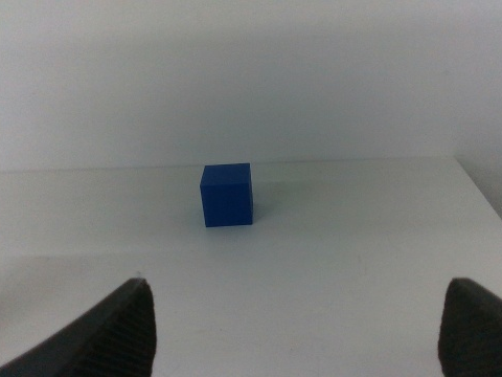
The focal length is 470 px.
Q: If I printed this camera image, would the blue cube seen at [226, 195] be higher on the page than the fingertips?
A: yes
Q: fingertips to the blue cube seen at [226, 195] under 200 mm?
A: no
